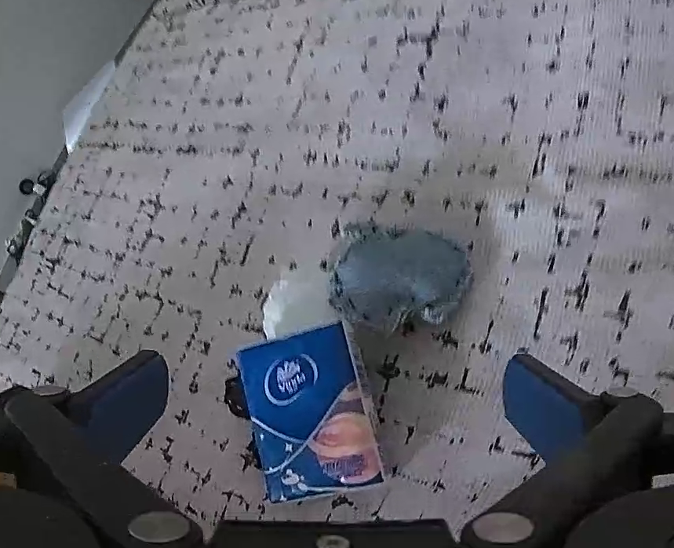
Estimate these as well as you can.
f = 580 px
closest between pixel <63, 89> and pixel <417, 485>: pixel <417, 485>
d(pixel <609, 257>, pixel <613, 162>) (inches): 1.8
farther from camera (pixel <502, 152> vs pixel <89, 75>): pixel <89, 75>
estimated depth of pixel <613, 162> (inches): 9.3
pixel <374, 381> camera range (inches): 10.4
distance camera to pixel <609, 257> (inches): 8.7
